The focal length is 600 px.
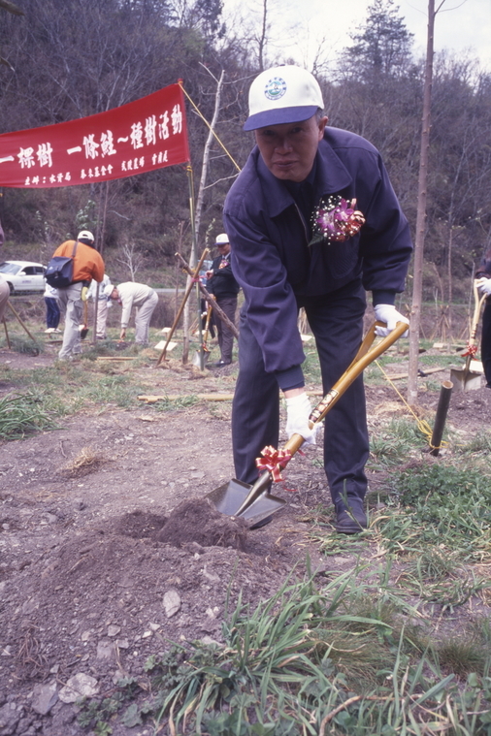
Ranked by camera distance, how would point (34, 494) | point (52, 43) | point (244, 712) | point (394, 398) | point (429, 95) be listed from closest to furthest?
point (244, 712) < point (34, 494) < point (429, 95) < point (394, 398) < point (52, 43)

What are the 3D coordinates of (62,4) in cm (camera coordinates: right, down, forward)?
(-921, -1833, 3044)

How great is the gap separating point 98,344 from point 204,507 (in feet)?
26.6

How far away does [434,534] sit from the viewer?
97.0 inches

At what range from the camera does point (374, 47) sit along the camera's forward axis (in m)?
32.6

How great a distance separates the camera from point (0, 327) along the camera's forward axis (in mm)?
13477

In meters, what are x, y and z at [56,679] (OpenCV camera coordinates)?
(-0.51, 0.83, 1.62)

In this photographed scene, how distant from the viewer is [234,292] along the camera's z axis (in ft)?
30.2

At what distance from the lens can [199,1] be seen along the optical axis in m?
31.7

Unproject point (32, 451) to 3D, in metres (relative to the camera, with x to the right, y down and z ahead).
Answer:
(-1.40, 0.55, 3.98)

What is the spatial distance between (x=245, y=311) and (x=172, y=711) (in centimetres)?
158

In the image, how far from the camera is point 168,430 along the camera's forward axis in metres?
4.76

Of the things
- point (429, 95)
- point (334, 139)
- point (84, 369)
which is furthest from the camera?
point (84, 369)

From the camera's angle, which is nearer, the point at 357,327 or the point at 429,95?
the point at 357,327

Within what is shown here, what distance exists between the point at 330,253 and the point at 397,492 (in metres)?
1.25

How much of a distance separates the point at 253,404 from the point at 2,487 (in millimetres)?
1630

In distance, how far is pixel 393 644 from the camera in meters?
1.71

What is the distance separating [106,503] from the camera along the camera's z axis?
3092 mm

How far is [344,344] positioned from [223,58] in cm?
2460

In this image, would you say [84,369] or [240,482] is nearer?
[240,482]

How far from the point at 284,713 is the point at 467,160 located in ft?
108

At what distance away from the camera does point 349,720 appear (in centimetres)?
141

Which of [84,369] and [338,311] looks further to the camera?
[84,369]
